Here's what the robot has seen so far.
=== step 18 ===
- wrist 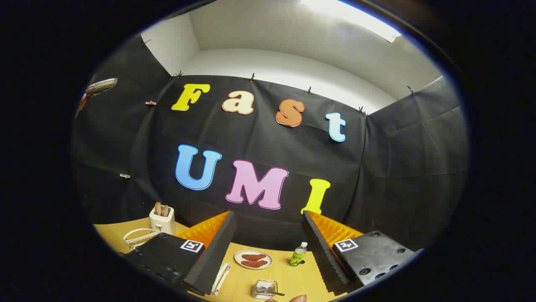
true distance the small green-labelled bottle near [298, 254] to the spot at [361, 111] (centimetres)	141
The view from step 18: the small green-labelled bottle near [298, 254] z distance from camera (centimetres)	47
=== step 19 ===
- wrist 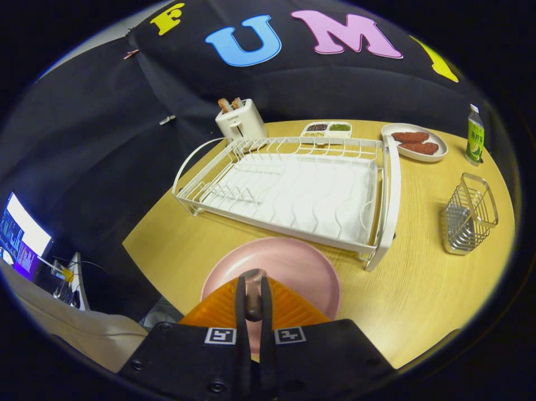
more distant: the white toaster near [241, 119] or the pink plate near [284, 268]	white toaster
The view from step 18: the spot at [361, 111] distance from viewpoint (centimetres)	107
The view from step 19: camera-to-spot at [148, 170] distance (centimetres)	84
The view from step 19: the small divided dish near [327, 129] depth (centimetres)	52
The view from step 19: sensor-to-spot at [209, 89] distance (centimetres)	73
